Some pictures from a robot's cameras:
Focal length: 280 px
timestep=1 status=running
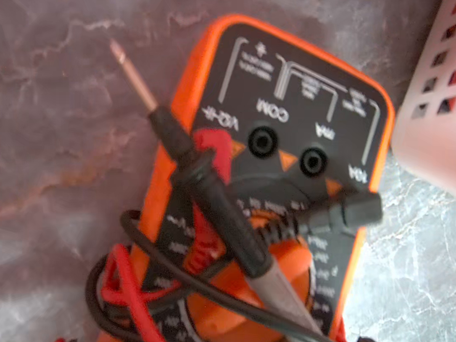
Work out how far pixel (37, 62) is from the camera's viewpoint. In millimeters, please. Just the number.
98
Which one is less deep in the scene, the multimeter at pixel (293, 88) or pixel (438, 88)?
multimeter at pixel (293, 88)
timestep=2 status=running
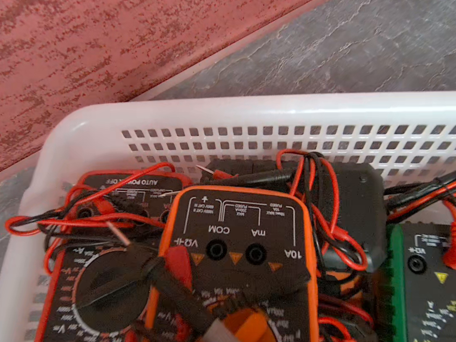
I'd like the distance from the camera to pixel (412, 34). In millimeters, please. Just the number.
324
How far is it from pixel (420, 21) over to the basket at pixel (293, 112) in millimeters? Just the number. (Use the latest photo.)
246
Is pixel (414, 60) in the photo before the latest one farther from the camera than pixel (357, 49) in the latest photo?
No
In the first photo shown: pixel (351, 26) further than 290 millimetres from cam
No
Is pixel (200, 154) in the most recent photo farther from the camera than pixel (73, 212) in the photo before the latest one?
Yes
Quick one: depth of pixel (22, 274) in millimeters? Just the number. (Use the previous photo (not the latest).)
103
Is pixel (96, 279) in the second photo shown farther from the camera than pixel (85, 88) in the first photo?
Yes
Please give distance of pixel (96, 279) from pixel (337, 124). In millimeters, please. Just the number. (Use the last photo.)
175
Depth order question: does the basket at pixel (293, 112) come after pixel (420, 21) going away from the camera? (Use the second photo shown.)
No
